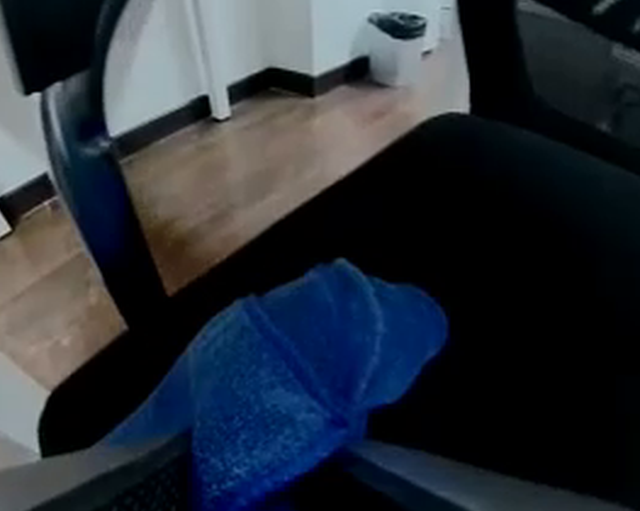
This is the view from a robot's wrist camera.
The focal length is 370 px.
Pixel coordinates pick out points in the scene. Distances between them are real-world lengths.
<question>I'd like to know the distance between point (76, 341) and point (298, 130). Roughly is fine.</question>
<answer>Around 3ft, point to point.</answer>
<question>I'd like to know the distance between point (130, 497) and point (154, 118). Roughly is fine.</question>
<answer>Around 5ft, point to point.</answer>
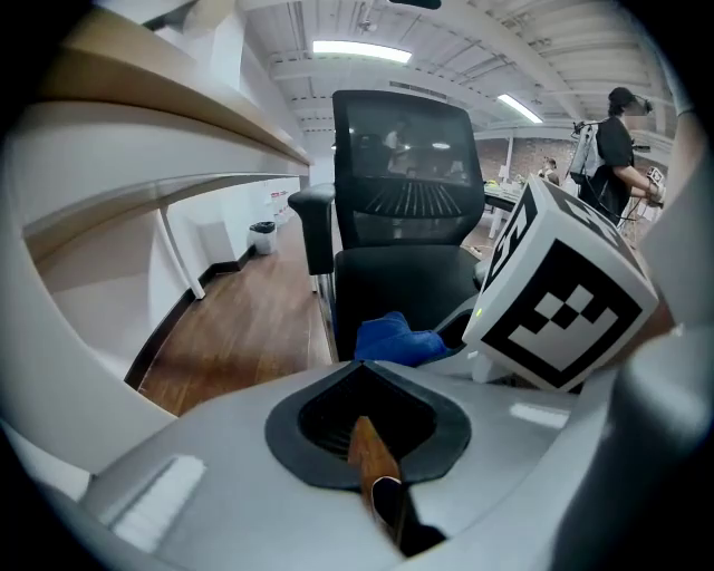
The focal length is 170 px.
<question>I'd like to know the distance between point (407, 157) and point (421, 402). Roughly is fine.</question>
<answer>Around 2ft, point to point.</answer>
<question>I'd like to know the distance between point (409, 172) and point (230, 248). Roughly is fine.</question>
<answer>Around 5ft, point to point.</answer>
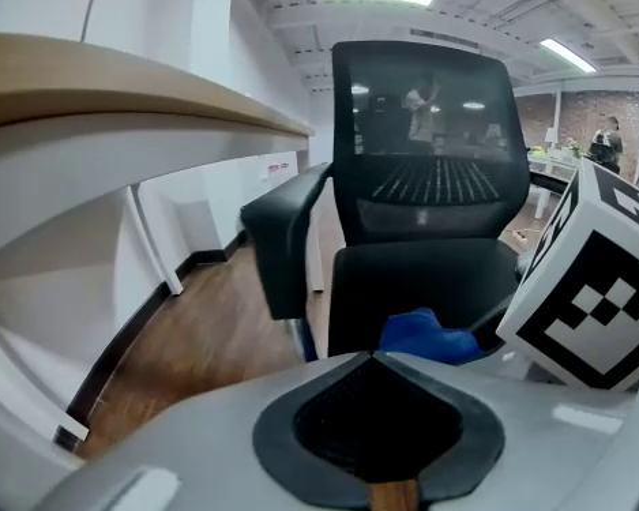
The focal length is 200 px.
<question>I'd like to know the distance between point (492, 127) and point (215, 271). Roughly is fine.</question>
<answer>Around 5ft, point to point.</answer>
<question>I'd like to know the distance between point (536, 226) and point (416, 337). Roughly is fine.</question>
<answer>Around 8ft, point to point.</answer>
